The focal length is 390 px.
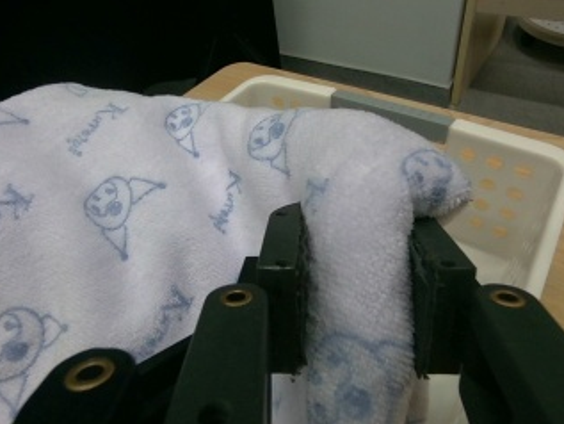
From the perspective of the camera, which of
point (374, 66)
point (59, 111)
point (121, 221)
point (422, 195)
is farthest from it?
point (374, 66)

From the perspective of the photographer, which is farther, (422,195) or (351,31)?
(351,31)

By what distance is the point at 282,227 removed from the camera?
89 millimetres

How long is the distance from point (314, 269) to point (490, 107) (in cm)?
142.1

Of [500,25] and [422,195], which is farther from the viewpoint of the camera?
[500,25]

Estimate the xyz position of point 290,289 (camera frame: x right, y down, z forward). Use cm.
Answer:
(0.2, 1.5, 7.5)

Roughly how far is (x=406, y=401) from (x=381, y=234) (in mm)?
35

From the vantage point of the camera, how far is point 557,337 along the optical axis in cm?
5.6

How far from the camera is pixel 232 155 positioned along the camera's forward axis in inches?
4.76

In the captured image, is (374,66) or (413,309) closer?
(413,309)

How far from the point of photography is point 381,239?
8.2 cm

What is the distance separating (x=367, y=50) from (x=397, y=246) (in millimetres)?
1384

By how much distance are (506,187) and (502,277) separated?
58 mm

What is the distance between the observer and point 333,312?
0.263 ft

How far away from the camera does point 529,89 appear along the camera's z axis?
1298 millimetres

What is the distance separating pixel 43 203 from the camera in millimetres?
127

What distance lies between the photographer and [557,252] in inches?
9.15

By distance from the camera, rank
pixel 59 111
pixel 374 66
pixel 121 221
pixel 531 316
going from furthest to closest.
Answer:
pixel 374 66
pixel 59 111
pixel 121 221
pixel 531 316

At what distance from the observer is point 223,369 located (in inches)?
2.12

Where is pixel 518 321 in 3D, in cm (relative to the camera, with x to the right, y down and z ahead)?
(3.9, 1.8, 6.0)

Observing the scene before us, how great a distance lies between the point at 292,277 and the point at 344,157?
3.3 centimetres

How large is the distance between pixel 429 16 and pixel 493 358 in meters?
1.314

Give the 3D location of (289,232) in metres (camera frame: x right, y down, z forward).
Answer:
(0.002, 0.005, 0.086)
